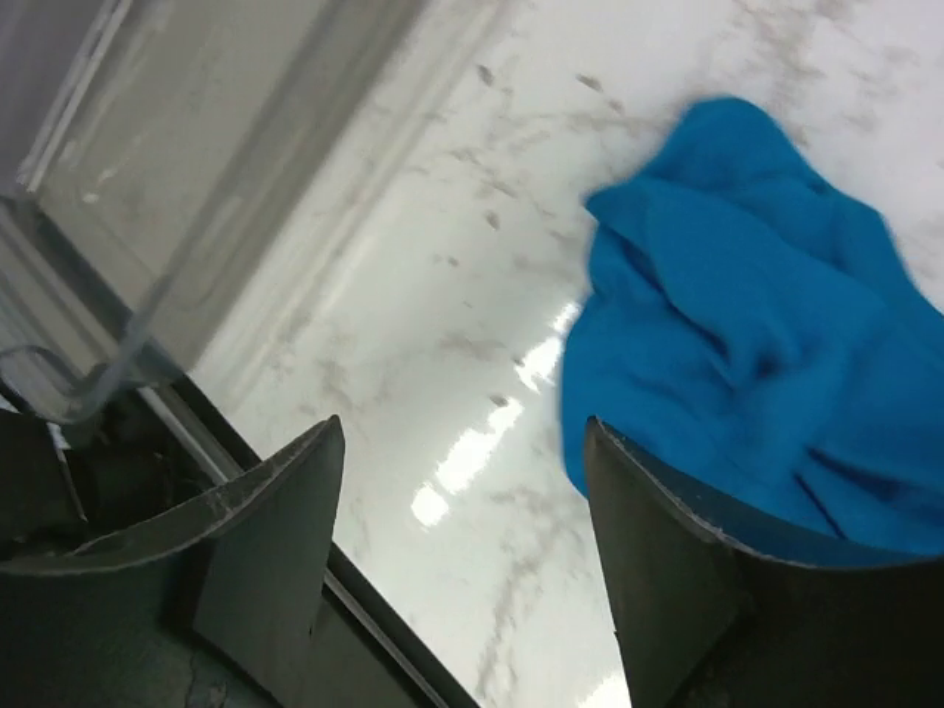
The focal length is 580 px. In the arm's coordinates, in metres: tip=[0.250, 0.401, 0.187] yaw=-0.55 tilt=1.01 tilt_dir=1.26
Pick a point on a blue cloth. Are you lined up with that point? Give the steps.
Blue cloth: pixel (755, 338)
Spot straight below the gripper: (574, 425)
Gap right in the image ~ 0.083 m
Gap up in the image ~ 0.037 m
Image right, in the arm's axes = (cos(yaw), sin(yaw)) = (cos(-0.55), sin(-0.55)) = (0.853, -0.523)
Image up, in the arm's axes = (-sin(yaw), cos(yaw)) = (0.523, 0.853)
Move = gap right * image right + gap up * image up = 0.083 * (0.853, -0.523) + 0.037 * (0.523, 0.853) = (0.090, -0.012) m
New position = tip + move = (0.250, 0.401) + (0.090, -0.012) = (0.340, 0.389) m
Length of the move = sqrt(0.090**2 + (-0.012)**2) = 0.091 m
Lined up (within 0.02 m)? 0.091 >= 0.02, so no
